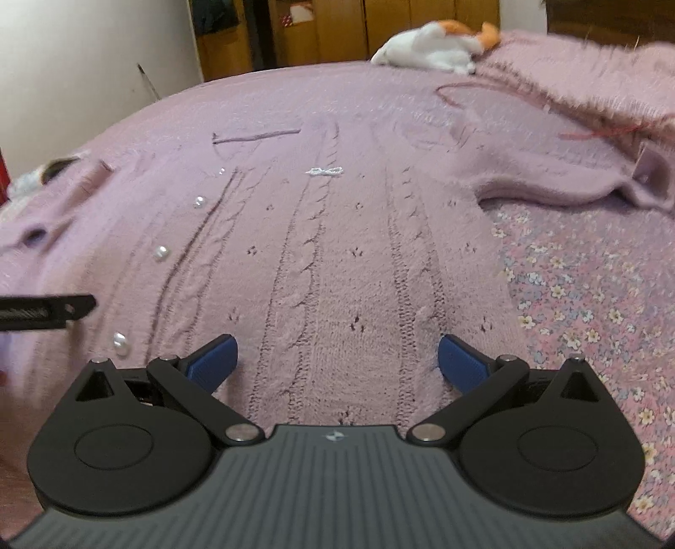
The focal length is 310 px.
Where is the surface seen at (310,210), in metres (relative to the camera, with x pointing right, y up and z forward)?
(-0.019, 0.041, 0.235)

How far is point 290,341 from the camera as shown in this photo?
15.3cm

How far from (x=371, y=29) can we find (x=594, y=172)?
2.712 m

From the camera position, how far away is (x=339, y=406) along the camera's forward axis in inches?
4.99

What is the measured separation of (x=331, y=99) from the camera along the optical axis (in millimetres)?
541

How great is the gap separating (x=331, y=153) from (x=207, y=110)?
20.32 inches

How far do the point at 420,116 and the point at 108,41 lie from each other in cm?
271.2

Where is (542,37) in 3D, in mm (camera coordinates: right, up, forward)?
(769, 842, 744)

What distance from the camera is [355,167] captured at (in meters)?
0.285

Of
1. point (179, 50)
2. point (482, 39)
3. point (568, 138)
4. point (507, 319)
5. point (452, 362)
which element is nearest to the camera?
point (452, 362)

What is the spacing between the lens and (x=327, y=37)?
227.0 centimetres

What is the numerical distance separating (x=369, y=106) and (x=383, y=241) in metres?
0.369

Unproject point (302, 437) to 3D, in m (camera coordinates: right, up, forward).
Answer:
(-0.007, -0.034, 0.055)

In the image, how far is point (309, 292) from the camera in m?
0.175

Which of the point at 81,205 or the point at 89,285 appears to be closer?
the point at 89,285

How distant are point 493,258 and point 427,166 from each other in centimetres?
13.2

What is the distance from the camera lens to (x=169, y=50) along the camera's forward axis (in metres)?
2.280

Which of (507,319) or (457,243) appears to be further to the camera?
(457,243)

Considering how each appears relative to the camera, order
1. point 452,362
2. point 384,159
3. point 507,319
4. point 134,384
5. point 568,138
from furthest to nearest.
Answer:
point 568,138, point 384,159, point 507,319, point 452,362, point 134,384

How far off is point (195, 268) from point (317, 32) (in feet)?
9.624

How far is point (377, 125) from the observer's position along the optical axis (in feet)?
1.255

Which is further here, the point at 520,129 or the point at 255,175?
the point at 520,129

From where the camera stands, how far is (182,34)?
7.897 feet
